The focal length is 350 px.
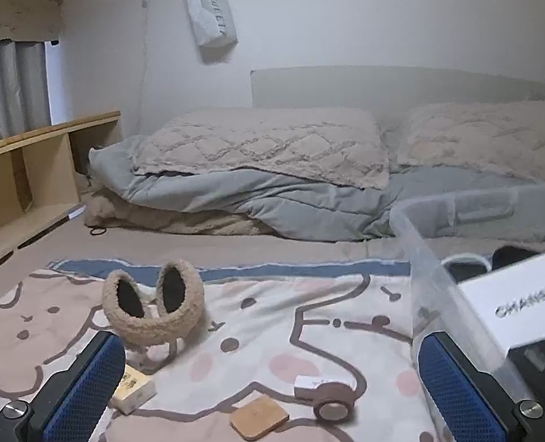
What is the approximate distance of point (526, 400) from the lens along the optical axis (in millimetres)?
62

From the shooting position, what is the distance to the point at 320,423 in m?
0.316

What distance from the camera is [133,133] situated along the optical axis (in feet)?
4.306

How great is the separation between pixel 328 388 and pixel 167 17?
132.5 cm

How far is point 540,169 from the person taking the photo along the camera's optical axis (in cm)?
70.2

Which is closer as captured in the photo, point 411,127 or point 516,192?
point 516,192

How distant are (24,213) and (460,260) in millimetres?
1324

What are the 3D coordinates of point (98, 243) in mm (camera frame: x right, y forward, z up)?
(-456, 837, -55)

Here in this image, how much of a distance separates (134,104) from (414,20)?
1.107m

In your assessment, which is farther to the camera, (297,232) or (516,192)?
(297,232)

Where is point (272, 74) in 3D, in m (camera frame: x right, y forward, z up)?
(-0.001, 1.161, 0.515)

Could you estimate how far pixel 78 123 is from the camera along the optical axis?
3.363 ft

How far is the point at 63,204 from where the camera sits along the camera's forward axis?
1063mm

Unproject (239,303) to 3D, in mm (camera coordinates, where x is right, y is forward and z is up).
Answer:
(-49, 507, -122)

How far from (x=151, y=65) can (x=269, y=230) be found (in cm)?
86.3

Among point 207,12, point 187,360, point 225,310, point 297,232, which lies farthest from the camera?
point 207,12

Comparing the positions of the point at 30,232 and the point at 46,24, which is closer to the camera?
the point at 30,232

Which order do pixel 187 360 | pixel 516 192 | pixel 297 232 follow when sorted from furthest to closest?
pixel 297 232
pixel 187 360
pixel 516 192

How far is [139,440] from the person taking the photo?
0.972 feet

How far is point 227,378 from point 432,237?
29.3 centimetres

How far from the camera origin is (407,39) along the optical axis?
1048 millimetres

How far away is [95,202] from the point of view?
89.9cm

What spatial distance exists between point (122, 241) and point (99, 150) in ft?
0.840
